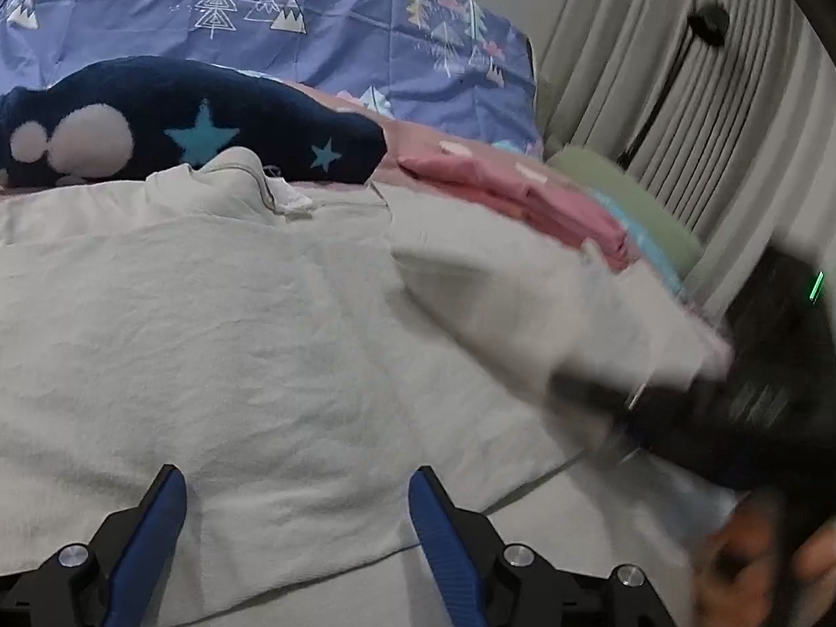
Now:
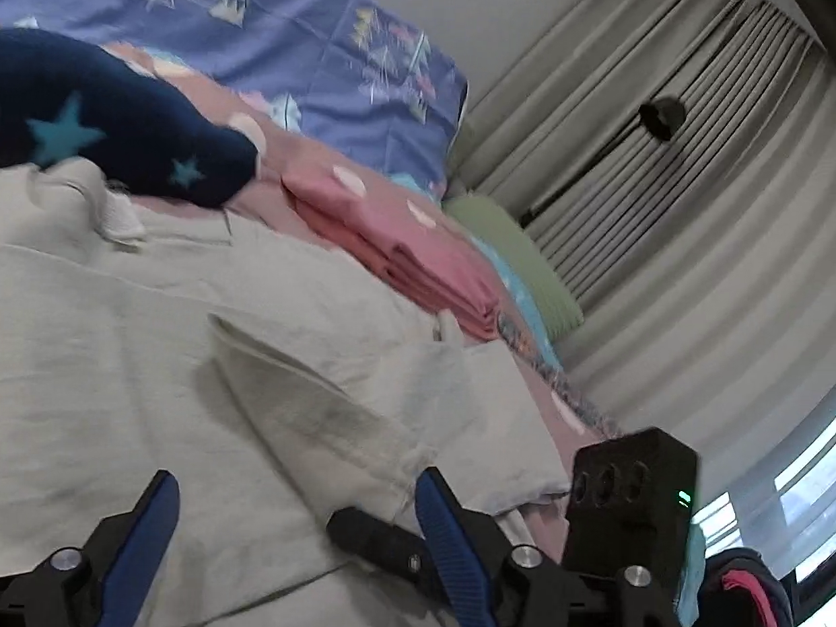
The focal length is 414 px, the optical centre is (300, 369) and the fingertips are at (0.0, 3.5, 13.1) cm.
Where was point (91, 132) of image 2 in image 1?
[227, 132]
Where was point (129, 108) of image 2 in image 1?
[259, 104]
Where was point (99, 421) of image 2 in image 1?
[327, 351]
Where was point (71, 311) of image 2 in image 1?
[274, 263]
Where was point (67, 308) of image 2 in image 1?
[270, 260]
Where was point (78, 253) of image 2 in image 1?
[263, 220]
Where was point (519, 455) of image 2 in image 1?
[683, 364]
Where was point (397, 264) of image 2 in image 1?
[532, 207]
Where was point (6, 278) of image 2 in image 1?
[202, 243]
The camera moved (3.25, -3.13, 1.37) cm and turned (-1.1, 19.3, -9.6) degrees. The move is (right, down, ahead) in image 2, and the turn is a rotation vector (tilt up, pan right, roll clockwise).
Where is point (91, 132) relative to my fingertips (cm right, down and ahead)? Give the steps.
In image 1: (227, 132)
Lens distortion: too large to triangulate
Depth ≈ 21.0 cm
Right of the camera ≈ -13.6 cm
Down from the camera ≈ -15.3 cm
Offset = (right, down, depth) − fingertips = (-13.6, -15.3, 21.0) − (0.0, 3.5, 13.1) = (-13.6, -18.8, 7.9) cm
Would the fingertips close on that exact spot? no
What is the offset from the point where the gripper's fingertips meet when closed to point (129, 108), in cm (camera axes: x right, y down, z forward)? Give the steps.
In image 1: (259, 104)
Lens distortion: too large to triangulate
Depth ≈ 21.7 cm
Right of the camera ≈ -11.4 cm
Down from the camera ≈ -17.3 cm
Offset = (right, down, depth) − fingertips = (-11.4, -17.3, 21.7) − (0.0, 3.5, 13.1) = (-11.4, -20.8, 8.6) cm
Would the fingertips close on that exact spot? no
